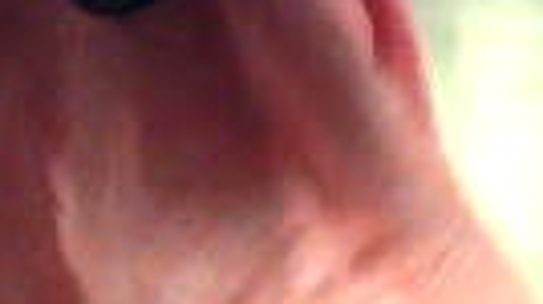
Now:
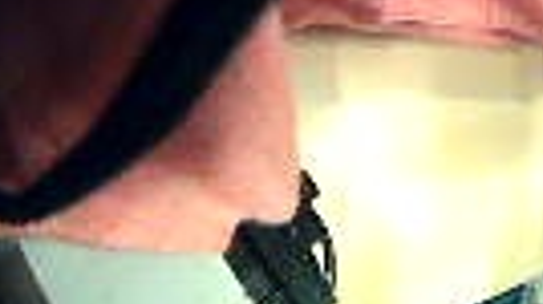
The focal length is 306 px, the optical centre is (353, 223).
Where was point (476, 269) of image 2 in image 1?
out of view
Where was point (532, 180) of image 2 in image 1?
out of view
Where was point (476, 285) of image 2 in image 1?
out of view
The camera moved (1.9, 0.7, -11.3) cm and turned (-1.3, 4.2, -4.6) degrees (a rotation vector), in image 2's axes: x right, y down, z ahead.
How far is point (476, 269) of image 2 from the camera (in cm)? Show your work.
Same point in image 1: out of view, so can't triangulate
Depth ≈ 26.7 cm
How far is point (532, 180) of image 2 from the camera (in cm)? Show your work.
Same point in image 1: out of view, so can't triangulate
Depth ≈ 26.0 cm
